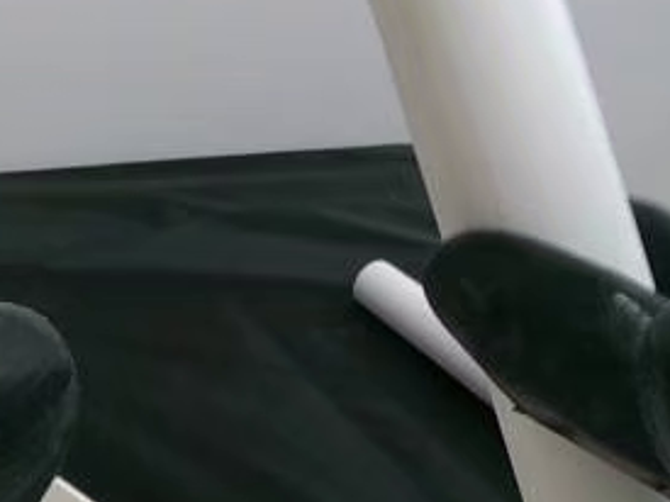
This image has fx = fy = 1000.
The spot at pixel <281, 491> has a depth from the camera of 37.2 cm.
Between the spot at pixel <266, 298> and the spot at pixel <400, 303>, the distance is 6.7 cm.
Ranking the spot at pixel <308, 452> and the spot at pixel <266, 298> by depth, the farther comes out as the spot at pixel <266, 298>.
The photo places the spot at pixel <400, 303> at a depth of 49.5 cm.
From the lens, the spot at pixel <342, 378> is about 45.1 cm away.
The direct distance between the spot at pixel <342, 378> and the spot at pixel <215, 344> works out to 6.0 cm.
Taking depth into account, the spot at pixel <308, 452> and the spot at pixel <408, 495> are 4.3 cm apart.
